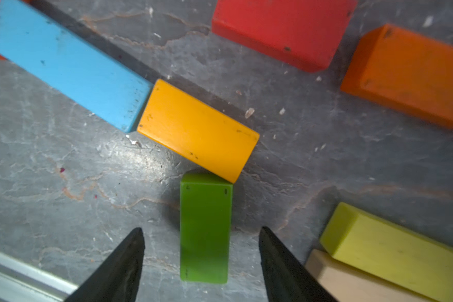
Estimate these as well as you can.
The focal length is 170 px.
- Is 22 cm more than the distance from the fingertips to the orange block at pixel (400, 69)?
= Yes
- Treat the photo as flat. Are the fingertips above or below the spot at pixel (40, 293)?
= Above
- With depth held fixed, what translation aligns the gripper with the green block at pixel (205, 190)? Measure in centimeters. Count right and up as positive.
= (+0.1, +2.5)
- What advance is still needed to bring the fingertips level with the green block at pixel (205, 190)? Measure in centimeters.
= 1.1
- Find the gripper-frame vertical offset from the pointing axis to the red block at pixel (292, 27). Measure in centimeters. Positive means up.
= +9.7
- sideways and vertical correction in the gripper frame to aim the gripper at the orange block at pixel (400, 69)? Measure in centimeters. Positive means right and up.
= (+9.5, +8.1)
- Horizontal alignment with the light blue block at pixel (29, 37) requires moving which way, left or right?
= left
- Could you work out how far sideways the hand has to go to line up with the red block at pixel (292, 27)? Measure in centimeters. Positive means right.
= +4.3
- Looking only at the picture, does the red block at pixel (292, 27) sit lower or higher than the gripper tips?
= Higher
